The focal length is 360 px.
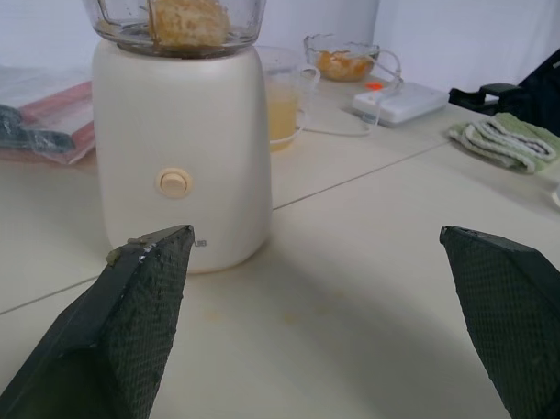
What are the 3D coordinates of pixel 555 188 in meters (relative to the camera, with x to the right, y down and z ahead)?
(0.341, -0.026, 0.436)

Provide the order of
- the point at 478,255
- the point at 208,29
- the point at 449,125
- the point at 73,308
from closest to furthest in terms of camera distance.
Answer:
the point at 73,308 < the point at 478,255 < the point at 208,29 < the point at 449,125

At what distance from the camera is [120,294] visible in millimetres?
63

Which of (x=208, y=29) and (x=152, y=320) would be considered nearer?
(x=152, y=320)

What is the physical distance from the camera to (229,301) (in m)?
0.251

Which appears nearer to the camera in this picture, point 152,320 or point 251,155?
point 152,320

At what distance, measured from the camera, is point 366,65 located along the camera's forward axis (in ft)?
2.378

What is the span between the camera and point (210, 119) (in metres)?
0.218

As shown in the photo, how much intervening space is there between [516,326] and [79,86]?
504 millimetres

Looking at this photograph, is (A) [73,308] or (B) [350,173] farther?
(B) [350,173]

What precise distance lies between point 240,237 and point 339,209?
0.125 metres

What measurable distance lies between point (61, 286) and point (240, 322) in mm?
132

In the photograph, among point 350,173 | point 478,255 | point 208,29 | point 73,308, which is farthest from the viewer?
point 350,173

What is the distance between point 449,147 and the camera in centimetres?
51.1

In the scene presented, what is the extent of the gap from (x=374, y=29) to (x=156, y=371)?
3.712 ft

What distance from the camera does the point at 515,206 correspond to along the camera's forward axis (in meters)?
0.390

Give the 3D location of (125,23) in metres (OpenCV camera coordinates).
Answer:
(-0.085, -0.103, 0.200)

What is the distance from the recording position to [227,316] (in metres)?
0.239

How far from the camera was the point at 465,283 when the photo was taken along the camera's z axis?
8.9 cm

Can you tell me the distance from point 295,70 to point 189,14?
0.260 metres

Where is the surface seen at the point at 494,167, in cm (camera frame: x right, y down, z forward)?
(28.4, -5.6, 47.0)

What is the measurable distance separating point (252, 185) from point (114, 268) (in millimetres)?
190

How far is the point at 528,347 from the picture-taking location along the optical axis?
0.217 feet
